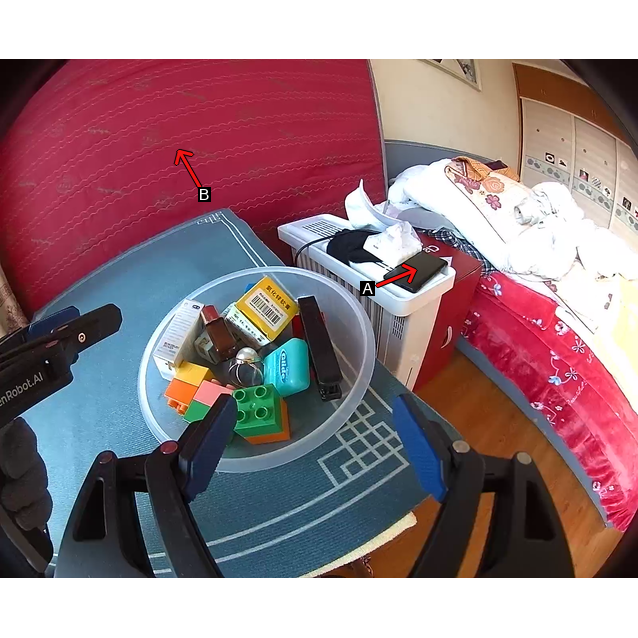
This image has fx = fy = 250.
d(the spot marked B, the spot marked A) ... 75.4cm
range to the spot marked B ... 51.3cm
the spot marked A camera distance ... 47.2cm
